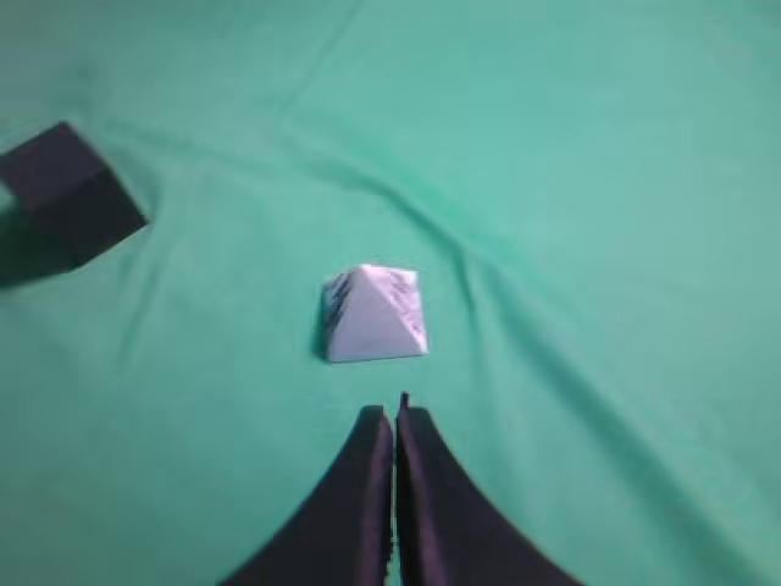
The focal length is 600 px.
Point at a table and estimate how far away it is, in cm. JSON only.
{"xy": [575, 245], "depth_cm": 39.8}
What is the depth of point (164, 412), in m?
0.345
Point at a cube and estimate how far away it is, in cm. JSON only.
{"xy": [68, 191], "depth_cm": 36.0}
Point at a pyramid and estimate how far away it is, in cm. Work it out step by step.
Pixel: (372, 315)
Edge pixels: (319, 316), (422, 307)
Span in pixels = √((422 - 319)² + (316 - 307)²) = 103 px
True span ≈ 6.5 cm
Depth = focal length · true span / span in pixels = 600 · 6.5 / 103 = 37.9 cm
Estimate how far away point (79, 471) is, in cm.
32.6
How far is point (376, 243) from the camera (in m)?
0.408
